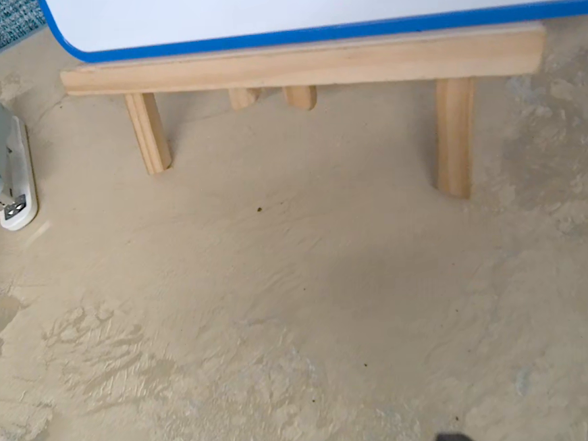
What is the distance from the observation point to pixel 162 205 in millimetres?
292

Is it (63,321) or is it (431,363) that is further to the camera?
(63,321)

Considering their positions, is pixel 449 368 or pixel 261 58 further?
pixel 449 368

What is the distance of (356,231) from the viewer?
255 millimetres

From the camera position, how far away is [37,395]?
26.0cm

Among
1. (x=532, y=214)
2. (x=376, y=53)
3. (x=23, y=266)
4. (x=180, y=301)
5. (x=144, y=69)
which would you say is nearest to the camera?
(x=376, y=53)

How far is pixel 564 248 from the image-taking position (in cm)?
23.0

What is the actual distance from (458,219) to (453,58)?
0.291 feet

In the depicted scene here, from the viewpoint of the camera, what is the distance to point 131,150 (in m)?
0.318

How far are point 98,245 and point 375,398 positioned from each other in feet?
0.631

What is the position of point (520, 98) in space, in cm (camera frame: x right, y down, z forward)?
(11.6, -6.1, 26.3)

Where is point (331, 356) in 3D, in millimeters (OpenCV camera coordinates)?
(16, 62, 233)

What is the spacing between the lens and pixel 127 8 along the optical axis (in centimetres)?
21.3

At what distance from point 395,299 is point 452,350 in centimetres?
3.2

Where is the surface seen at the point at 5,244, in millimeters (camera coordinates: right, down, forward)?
(-219, 17, 314)

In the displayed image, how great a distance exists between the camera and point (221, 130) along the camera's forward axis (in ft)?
0.998

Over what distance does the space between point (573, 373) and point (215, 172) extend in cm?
20.2

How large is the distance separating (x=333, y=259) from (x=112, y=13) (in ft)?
0.544

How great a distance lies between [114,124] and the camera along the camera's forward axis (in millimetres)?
332

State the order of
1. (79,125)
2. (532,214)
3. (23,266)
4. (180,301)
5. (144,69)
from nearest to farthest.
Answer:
1. (144,69)
2. (532,214)
3. (180,301)
4. (23,266)
5. (79,125)

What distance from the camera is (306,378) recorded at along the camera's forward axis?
231 millimetres

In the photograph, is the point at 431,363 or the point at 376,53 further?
the point at 431,363

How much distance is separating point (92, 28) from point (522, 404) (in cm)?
25.9
